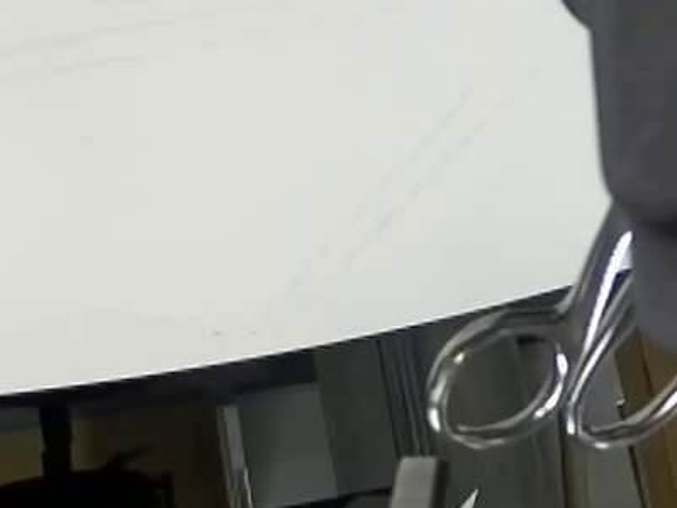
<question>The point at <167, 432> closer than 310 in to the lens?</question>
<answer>Yes.</answer>
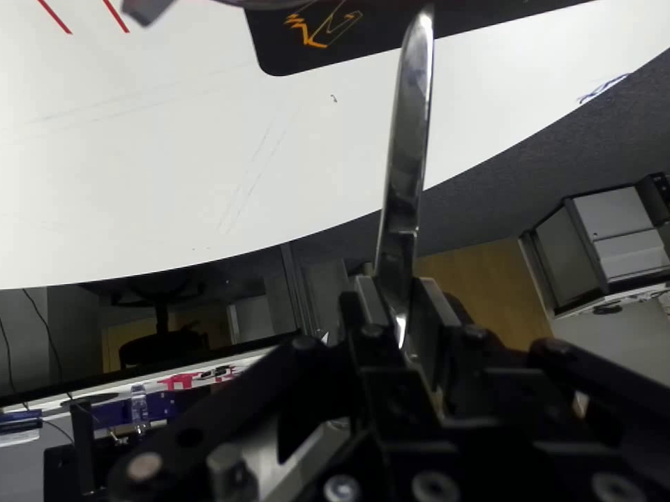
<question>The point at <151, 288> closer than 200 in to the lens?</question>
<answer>Yes.</answer>
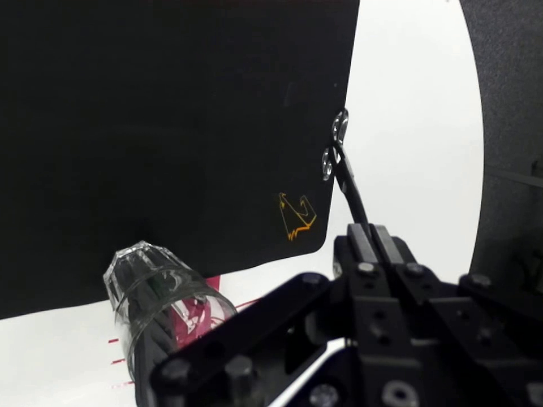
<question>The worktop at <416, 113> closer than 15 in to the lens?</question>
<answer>No.</answer>
